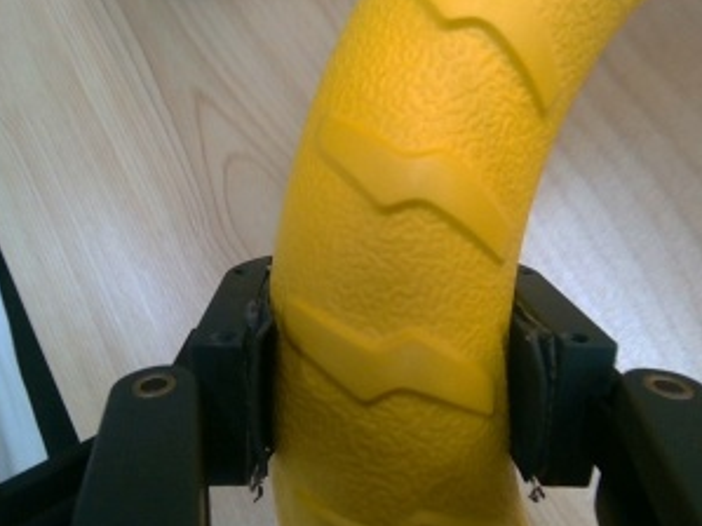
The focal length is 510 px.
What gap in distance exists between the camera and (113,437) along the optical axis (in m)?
0.060

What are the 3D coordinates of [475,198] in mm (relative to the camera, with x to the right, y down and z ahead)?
(17, -9, 70)

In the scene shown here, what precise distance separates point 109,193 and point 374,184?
0.156 meters

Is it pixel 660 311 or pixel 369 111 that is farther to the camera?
pixel 660 311

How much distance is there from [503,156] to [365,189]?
0.064 ft

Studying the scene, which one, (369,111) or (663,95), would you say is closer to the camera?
(369,111)

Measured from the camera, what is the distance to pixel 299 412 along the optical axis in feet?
0.257

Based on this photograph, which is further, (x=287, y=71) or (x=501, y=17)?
(x=287, y=71)

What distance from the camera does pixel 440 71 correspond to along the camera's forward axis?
67 millimetres

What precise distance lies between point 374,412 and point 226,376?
2.2cm

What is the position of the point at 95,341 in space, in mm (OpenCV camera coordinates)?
(-95, 29, 185)

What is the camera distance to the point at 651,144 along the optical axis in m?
0.161

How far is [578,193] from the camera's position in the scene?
163mm

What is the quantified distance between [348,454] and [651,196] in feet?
0.441

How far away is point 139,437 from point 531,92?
67 mm

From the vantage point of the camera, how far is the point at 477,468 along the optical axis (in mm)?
77

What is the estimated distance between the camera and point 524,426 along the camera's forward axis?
78 mm

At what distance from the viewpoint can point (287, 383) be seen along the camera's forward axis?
0.261 feet

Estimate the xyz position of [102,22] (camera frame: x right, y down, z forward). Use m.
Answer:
(-0.102, -0.098, 0.204)

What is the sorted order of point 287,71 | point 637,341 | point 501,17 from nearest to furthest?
point 501,17, point 637,341, point 287,71

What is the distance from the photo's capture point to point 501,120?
0.069 meters

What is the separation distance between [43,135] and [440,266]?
0.196m

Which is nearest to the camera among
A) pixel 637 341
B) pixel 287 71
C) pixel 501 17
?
pixel 501 17
